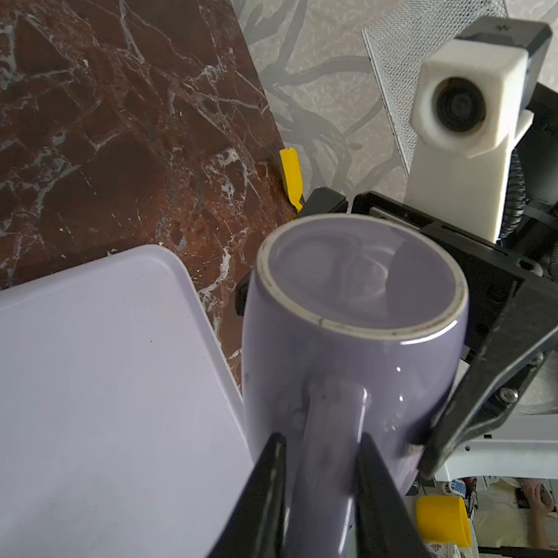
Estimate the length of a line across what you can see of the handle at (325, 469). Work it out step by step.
Physical size ≈ 1.3 cm
Edges: (298, 465), (353, 474)
Apparent size = √((353 − 298)² + (474 − 465)²) = 56 px
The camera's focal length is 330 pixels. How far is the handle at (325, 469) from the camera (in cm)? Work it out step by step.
Depth = focal length × physical size / apparent size = 330 × 1.3 / 56 = 7.7 cm
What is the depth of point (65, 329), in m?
0.221
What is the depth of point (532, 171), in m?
0.188
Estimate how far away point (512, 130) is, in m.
0.127
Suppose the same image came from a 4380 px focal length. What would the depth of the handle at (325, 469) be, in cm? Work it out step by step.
Depth = focal length × physical size / apparent size = 4380 × 1.3 / 56 = 101.7 cm
